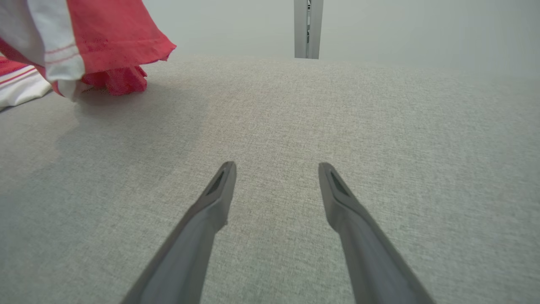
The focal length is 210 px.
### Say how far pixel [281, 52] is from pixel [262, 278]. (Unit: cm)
around 64.7cm

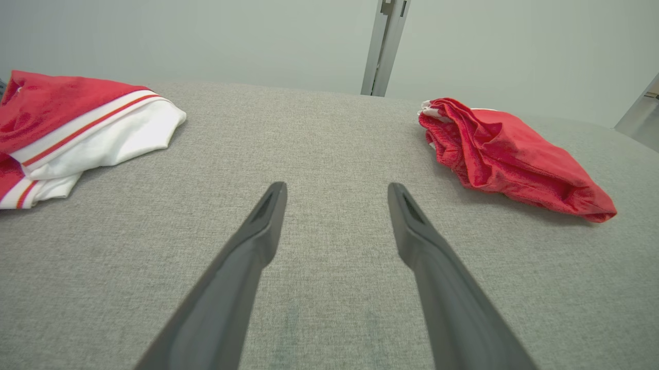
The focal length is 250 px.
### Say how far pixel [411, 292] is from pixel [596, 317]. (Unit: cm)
around 14.4cm

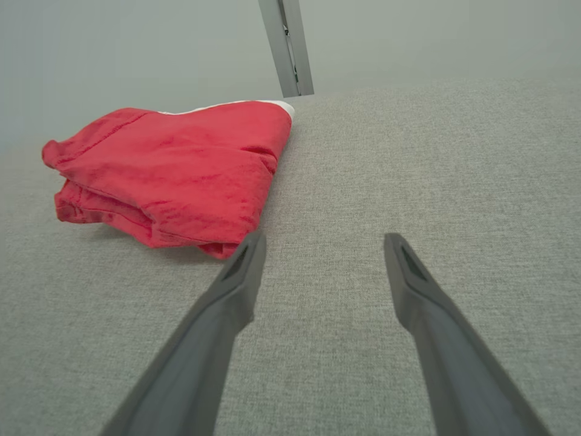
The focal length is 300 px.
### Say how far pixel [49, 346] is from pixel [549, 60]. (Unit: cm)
around 84.5cm

